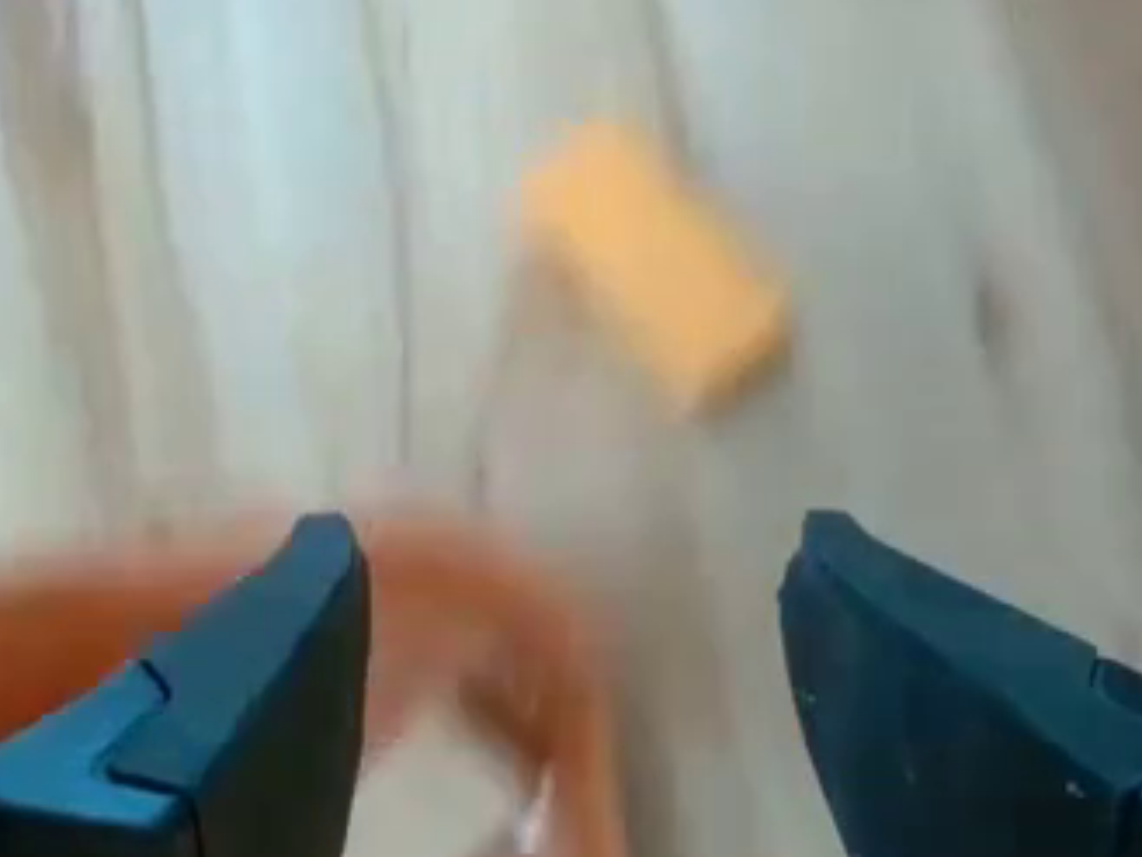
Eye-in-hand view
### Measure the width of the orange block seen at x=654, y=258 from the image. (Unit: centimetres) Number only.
3.1

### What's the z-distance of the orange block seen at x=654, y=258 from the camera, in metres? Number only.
0.235

